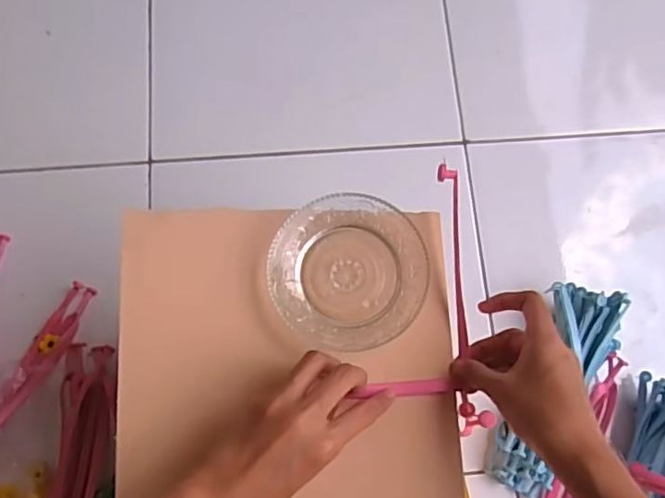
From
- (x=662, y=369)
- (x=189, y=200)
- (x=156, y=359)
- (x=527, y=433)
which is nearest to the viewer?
(x=527, y=433)

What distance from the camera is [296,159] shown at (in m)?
0.723

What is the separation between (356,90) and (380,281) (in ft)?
1.342

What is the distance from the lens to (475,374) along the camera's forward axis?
0.385m

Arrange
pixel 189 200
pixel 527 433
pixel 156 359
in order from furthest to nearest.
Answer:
pixel 189 200
pixel 156 359
pixel 527 433

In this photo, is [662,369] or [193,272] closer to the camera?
[193,272]

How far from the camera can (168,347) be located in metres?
0.411

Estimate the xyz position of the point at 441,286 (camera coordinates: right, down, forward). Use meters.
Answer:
(0.082, 0.028, 0.423)

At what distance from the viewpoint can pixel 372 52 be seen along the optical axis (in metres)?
0.774

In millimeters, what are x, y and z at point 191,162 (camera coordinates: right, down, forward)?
(-175, -107, 722)

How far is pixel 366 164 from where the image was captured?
0.715m

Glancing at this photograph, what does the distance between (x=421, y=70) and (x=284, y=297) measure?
0.465m

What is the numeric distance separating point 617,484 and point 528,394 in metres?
0.067

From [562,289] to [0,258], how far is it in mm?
641

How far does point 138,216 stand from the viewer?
1.401 ft

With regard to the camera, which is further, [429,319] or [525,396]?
[429,319]

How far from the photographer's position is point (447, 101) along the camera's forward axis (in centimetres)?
73.9

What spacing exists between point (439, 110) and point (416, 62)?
77 mm

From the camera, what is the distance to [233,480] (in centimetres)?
32.7

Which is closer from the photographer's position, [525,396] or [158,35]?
[525,396]

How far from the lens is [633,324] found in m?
0.669

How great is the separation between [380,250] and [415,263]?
2.8 centimetres

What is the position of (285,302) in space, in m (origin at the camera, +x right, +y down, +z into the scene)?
(-0.033, 0.039, 0.407)
